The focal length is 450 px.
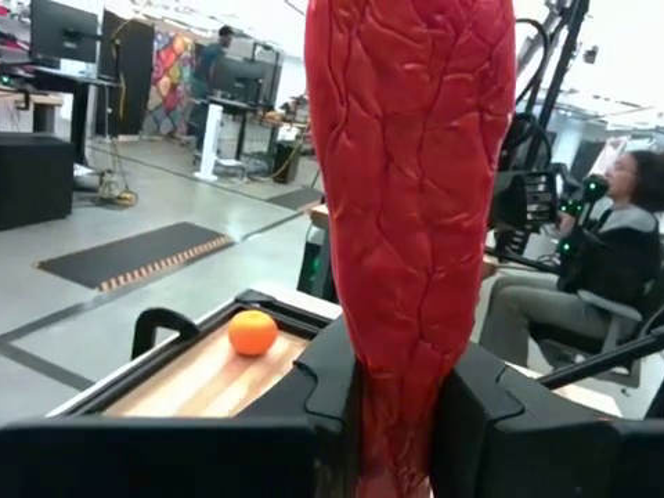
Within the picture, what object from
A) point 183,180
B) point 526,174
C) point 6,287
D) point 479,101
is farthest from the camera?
point 183,180

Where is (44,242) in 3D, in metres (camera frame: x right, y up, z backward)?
(-1.809, 0.039, -2.892)

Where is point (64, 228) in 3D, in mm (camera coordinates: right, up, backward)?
(-1836, 137, -3144)

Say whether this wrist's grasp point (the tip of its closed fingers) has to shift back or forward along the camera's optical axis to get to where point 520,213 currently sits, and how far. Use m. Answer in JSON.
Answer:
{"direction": "forward", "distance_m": 0.375}

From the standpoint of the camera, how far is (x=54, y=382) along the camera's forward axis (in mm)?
1757

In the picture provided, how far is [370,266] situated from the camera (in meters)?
0.071

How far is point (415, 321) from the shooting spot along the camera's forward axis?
2.86 inches

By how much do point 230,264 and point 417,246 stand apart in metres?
3.192

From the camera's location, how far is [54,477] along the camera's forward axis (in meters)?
0.036

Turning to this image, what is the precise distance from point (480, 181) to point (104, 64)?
4798 mm

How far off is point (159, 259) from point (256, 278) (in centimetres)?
64.6

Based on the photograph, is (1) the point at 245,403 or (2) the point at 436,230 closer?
(2) the point at 436,230

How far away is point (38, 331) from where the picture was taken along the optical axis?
2033 millimetres

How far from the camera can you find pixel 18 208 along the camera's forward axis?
9.685 feet

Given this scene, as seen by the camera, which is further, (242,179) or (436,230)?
(242,179)

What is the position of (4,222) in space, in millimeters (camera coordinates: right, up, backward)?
(-2061, 169, -2897)

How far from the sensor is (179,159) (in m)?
5.748

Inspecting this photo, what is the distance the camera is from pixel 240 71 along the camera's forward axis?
5.338m

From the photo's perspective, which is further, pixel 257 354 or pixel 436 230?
pixel 257 354

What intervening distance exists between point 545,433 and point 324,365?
3.7cm

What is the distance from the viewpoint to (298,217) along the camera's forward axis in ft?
15.136

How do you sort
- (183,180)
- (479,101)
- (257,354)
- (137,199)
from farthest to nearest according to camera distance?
(183,180)
(137,199)
(257,354)
(479,101)

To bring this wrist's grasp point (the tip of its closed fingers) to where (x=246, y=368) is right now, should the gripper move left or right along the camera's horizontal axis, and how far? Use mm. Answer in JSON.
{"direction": "left", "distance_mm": 144}

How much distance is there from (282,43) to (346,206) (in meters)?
5.956

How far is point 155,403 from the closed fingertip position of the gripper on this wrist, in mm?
550

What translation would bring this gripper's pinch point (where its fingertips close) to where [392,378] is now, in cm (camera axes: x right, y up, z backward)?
(-0.5, -0.2, 3.3)

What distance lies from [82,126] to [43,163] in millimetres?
1046
